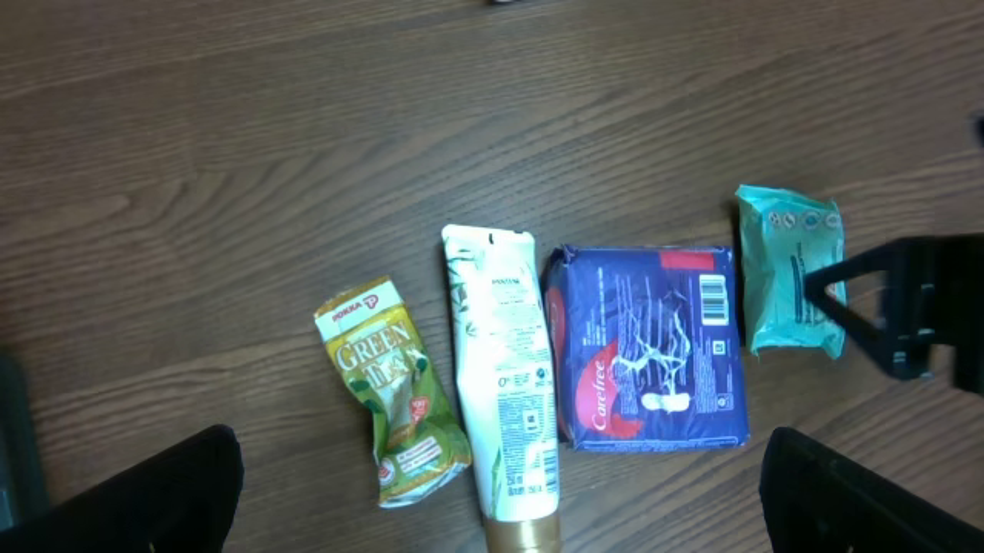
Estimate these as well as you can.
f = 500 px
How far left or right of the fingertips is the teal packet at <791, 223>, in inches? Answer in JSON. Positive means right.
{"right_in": 9}
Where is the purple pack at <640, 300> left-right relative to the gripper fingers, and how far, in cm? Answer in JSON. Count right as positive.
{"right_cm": 9}
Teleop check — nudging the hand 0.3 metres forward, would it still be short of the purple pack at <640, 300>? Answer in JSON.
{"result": false}
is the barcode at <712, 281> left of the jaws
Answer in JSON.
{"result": false}
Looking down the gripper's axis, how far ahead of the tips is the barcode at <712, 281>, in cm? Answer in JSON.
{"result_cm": 22}
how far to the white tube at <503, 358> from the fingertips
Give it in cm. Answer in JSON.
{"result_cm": 22}
